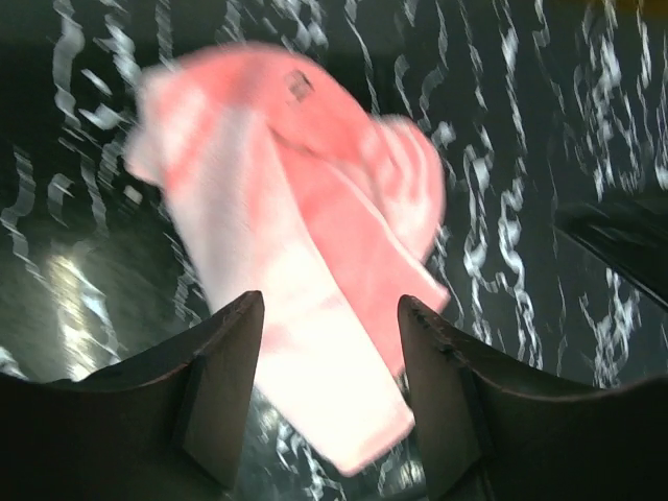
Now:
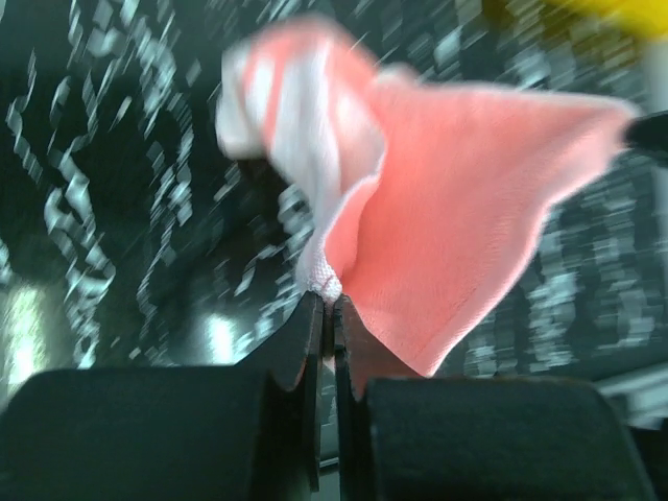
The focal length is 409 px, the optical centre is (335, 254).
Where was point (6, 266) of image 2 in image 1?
hidden
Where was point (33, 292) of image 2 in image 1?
hidden
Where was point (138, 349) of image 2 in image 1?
hidden
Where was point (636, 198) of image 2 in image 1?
out of view
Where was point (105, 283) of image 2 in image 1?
hidden
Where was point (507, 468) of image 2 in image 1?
on the gripper
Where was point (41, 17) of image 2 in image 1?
[24, 92]
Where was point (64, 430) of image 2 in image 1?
on the gripper
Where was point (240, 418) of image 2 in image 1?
on the gripper
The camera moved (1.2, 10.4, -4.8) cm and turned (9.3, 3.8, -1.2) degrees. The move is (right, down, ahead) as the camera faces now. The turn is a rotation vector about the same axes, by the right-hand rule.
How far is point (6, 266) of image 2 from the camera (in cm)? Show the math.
Same point in image 1: hidden, so can't triangulate
Estimated depth ≈ 25.7 cm
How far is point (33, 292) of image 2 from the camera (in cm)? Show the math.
Same point in image 1: hidden, so can't triangulate
Estimated depth ≈ 26.2 cm
